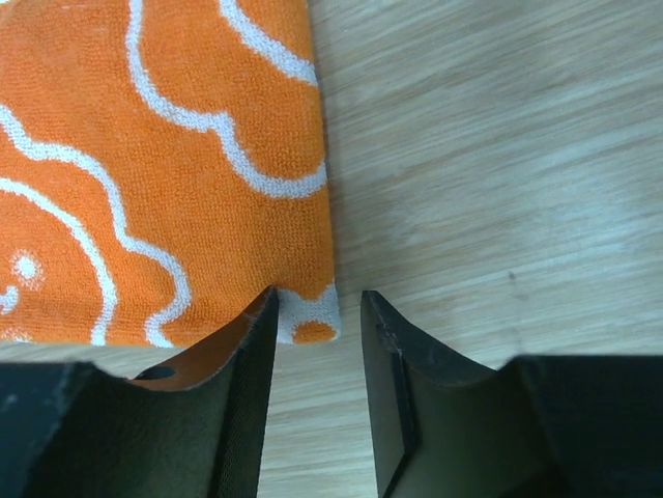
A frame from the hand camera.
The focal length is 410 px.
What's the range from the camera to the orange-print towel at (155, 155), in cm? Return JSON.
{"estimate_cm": 14.1}
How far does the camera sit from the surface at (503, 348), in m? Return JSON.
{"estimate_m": 0.147}
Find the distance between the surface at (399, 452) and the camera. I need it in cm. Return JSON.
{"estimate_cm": 7.9}
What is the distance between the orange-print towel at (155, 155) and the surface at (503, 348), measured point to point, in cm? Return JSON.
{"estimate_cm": 14.2}
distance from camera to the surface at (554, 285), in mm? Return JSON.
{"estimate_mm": 137}
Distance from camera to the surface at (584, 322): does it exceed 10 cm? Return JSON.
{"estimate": true}
